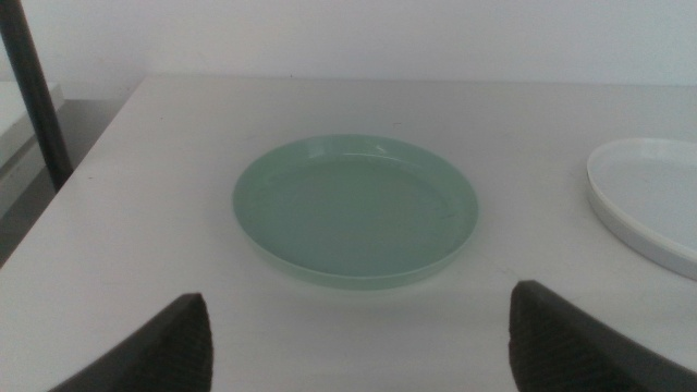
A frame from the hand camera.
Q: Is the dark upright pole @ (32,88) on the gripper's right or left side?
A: That's left.
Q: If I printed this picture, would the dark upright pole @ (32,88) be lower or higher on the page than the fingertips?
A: In the picture, the dark upright pole @ (32,88) appears higher than the fingertips.
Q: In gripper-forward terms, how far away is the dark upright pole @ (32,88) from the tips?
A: 10.6in forward.
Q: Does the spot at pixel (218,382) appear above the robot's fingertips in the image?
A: No.
